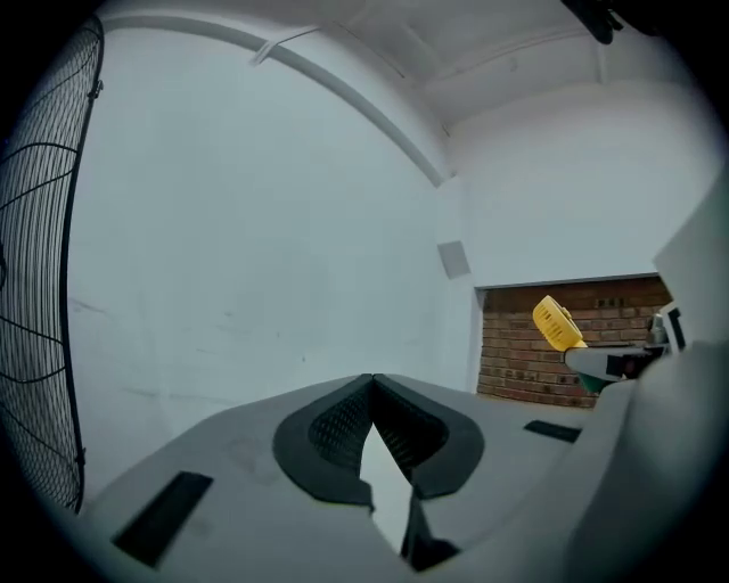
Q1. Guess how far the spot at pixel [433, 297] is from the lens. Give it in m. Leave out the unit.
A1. 0.86

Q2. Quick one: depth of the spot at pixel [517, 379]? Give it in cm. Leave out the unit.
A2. 72

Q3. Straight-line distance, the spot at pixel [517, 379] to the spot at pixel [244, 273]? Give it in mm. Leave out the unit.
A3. 1298

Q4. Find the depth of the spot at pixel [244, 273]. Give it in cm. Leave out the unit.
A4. 33

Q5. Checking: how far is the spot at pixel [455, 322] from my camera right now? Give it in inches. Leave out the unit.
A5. 36

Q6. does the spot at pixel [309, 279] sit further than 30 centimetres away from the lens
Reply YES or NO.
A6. YES.

